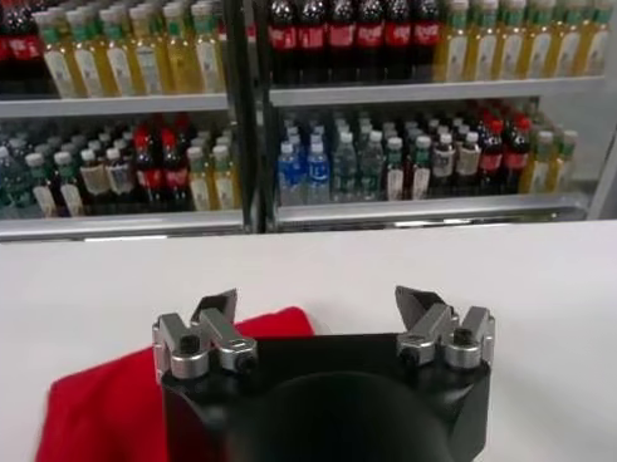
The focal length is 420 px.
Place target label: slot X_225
Q: Which one's nearer, the red cloth located at (109, 391) or pixel (162, 77)?
A: The red cloth located at (109, 391).
Q: Give me the depth of pixel (123, 426). Report lengths in centimeters.
A: ~22.6 cm.
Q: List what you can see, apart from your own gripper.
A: Red cloth, white table, shelves, bottled drinks
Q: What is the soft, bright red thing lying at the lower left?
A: It is a piece of red fabric, possibly a garment.
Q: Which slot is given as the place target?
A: Slot X_225
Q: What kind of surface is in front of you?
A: A plain white tabletop
Q: How far back from the lens is pixel (194, 97) (centimeters)?
A: ~104.6 cm.
